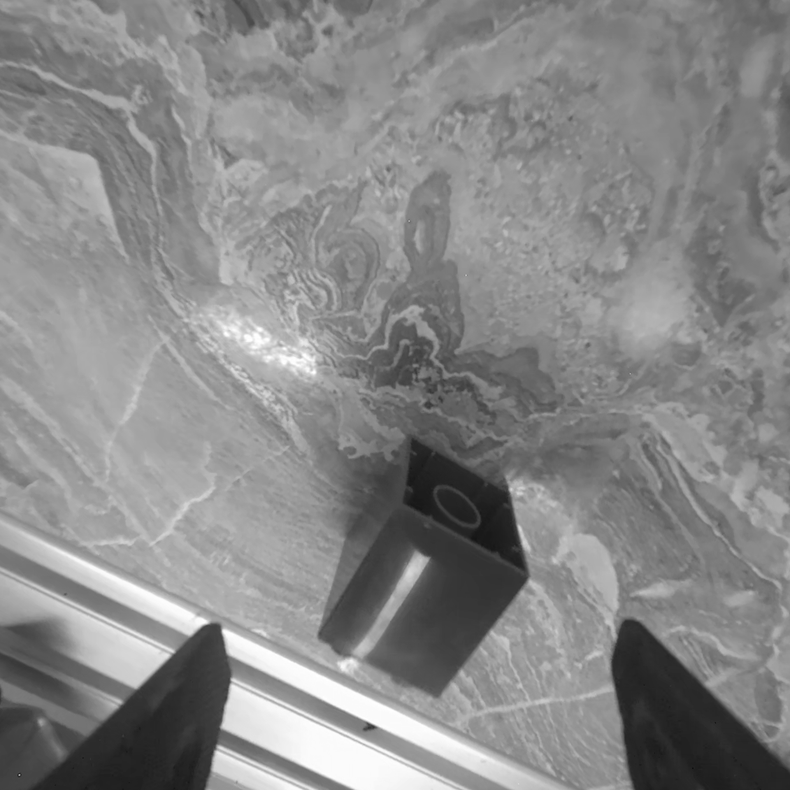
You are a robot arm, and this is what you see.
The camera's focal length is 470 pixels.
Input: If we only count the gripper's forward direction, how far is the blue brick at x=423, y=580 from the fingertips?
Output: 0.009 m more.
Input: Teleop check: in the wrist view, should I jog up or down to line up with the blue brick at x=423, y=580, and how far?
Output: Just 0.009 m up.
